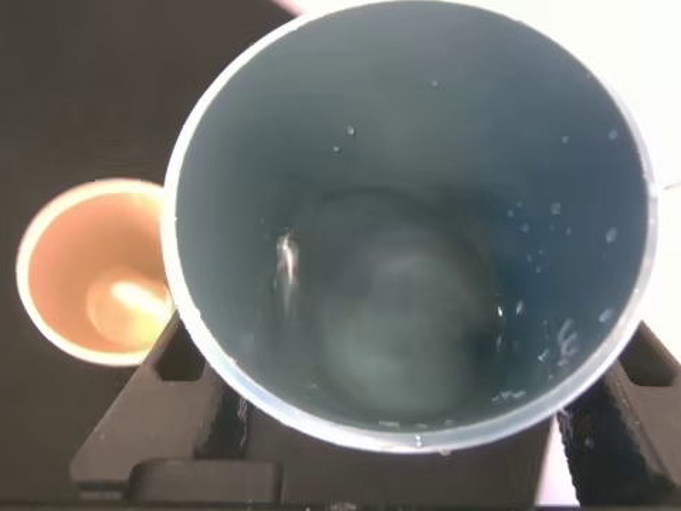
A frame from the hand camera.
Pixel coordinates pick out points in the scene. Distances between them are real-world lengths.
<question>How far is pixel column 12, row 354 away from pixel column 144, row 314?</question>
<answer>6.9 centimeters.</answer>
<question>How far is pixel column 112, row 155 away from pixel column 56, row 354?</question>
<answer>12.9 centimeters.</answer>
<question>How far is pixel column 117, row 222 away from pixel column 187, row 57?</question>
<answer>17.0 centimeters.</answer>
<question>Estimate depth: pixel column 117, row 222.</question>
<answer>23.6 centimeters.</answer>
